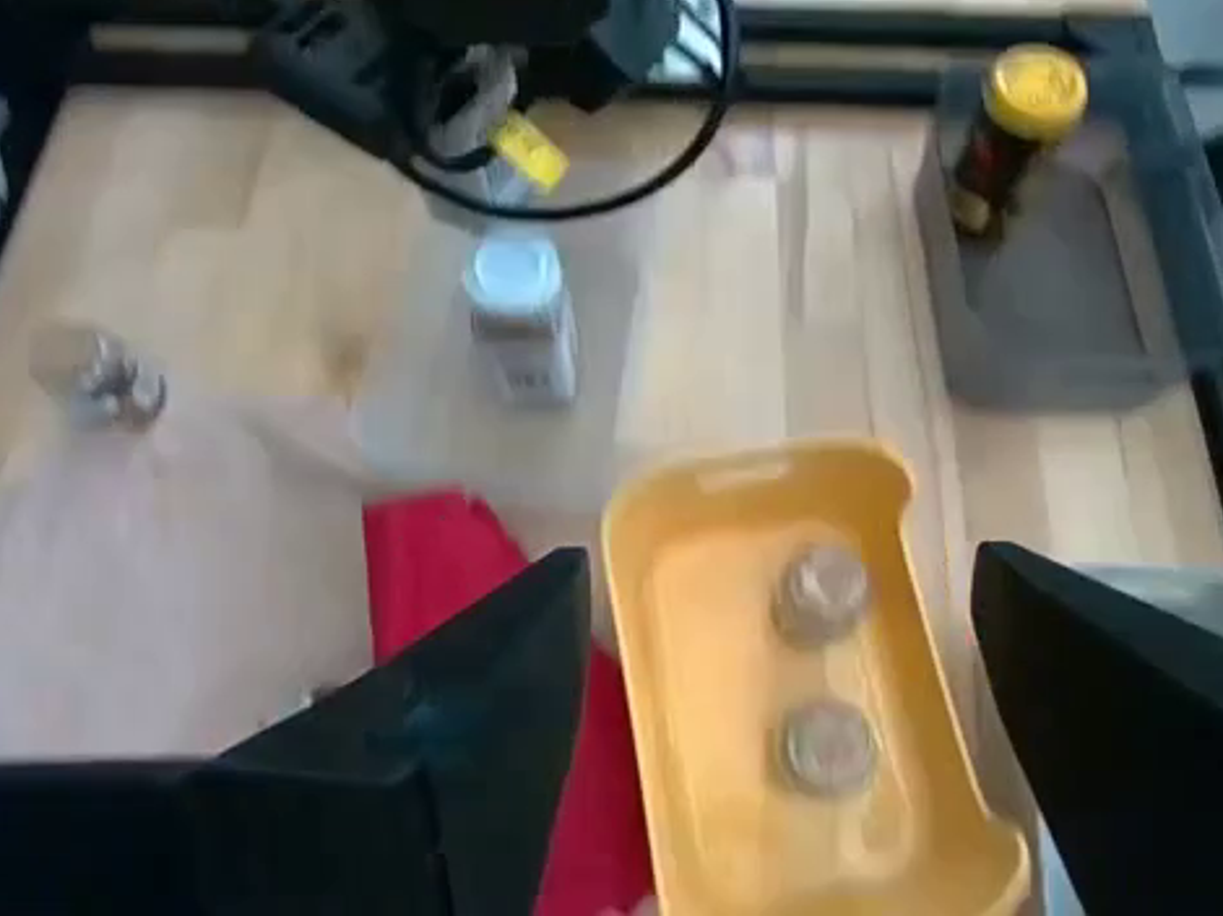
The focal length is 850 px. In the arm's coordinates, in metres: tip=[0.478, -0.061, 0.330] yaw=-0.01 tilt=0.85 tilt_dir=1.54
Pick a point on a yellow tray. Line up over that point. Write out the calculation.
Yellow tray: at (722, 735)
Going straight down, the gripper lands at: (697, 810)
Error right in the image ≈ 0.013 m
Error up in the image ≈ 0.034 m
Image right, in the arm's axes = (cos(yaw), sin(yaw)) = (cos(-0.01), sin(-0.01)) = (1.000, -0.010)
Image up, in the arm's axes = (-sin(yaw), cos(yaw)) = (0.010, 1.000)
Move = error right × image right + error up × image up = 0.013 × (1.000, -0.010) + 0.034 × (0.010, 1.000) = (0.013, 0.034) m
Goal = tip + move = (0.478, -0.061) + (0.013, 0.034) = (0.491, -0.027) m
Distance to move = √(0.013² + 0.034²) = 0.036 m
Already lined up (within 0.02 m)? 0.036 ≥ 0.02, so no
